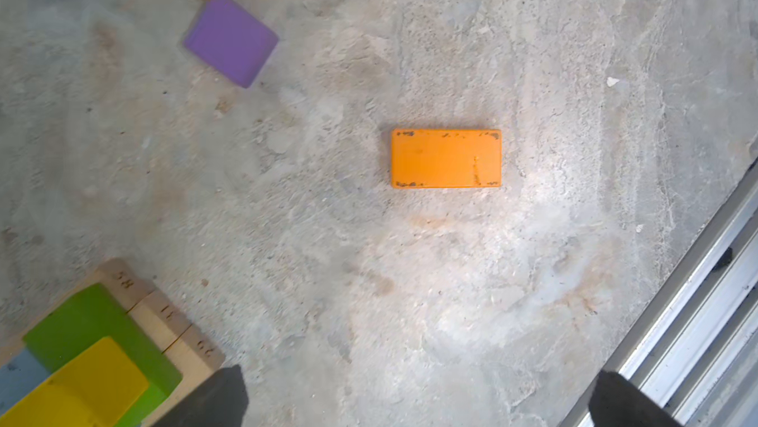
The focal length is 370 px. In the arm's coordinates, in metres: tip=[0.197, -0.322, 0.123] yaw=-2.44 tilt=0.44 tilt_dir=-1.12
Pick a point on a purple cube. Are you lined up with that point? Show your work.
Purple cube: at (231, 39)
Spot straight below the gripper: (390, 260)
Offset right in the picture ≈ -0.076 m
Offset up in the picture ≈ 0.107 m
Picture right, in the arm's axes = (cos(yaw), sin(yaw)) = (cos(-2.44), sin(-2.44)) = (-0.764, -0.645)
Picture up, in the arm's axes = (-sin(yaw), cos(yaw)) = (0.645, -0.764)
Move = offset right × picture right + offset up × picture up = -0.076 × (-0.764, -0.645) + 0.107 × (0.645, -0.764) = (0.127, -0.033) m
New position = tip + move = (0.197, -0.322) + (0.127, -0.033) = (0.324, -0.355) m
Distance to move = √(0.127² + (-0.033)²) = 0.131 m
Lined up (within 0.02 m)? 0.131 ≥ 0.02, so no
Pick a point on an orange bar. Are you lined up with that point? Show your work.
Orange bar: at (440, 157)
Spot straight below the gripper: (390, 260)
Offset right in the picture ≈ 0.025 m
Offset up in the picture ≈ 0.055 m
Picture right, in the arm's axes = (cos(yaw), sin(yaw)) = (cos(-2.44), sin(-2.44)) = (-0.764, -0.645)
Picture up, in the arm's axes = (-sin(yaw), cos(yaw)) = (0.645, -0.764)
Move = offset right × picture right + offset up × picture up = 0.025 × (-0.764, -0.645) + 0.055 × (0.645, -0.764) = (0.016, -0.058) m
New position = tip + move = (0.197, -0.322) + (0.016, -0.058) = (0.213, -0.380) m
Distance to move = √(0.016² + (-0.058)²) = 0.060 m
Lined up (within 0.02 m)? 0.060 ≥ 0.02, so no
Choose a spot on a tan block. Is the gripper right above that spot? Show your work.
Tan block: at (157, 316)
Spot straight below the gripper: (390, 260)
Offset right in the picture ≈ -0.116 m
Offset up in the picture ≈ -0.018 m
Picture right, in the arm's axes = (cos(yaw), sin(yaw)) = (cos(-2.44), sin(-2.44)) = (-0.764, -0.645)
Picture up, in the arm's axes = (-sin(yaw), cos(yaw)) = (0.645, -0.764)
Move = offset right × picture right + offset up × picture up = -0.116 × (-0.764, -0.645) + (-0.018) × (0.645, -0.764) = (0.077, 0.089) m
New position = tip + move = (0.197, -0.322) + (0.077, 0.089) = (0.274, -0.233) m
Distance to move = √(0.077² + 0.089²) = 0.118 m
Lined up (within 0.02 m)? 0.118 ≥ 0.02, so no
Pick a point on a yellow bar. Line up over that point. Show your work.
Yellow bar: at (82, 399)
Spot straight below the gripper: (390, 260)
Offset right in the picture ≈ -0.120 m
Offset up in the picture ≈ -0.031 m
Picture right, in the arm's axes = (cos(yaw), sin(yaw)) = (cos(-2.44), sin(-2.44)) = (-0.764, -0.645)
Picture up, in the arm's axes = (-sin(yaw), cos(yaw)) = (0.645, -0.764)
Move = offset right × picture right + offset up × picture up = -0.120 × (-0.764, -0.645) + (-0.031) × (0.645, -0.764) = (0.072, 0.101) m
New position = tip + move = (0.197, -0.322) + (0.072, 0.101) = (0.269, -0.221) m
Distance to move = √(0.072² + 0.101²) = 0.124 m
Lined up before the move (within 0.02 m)? 0.124 ≥ 0.02, so no
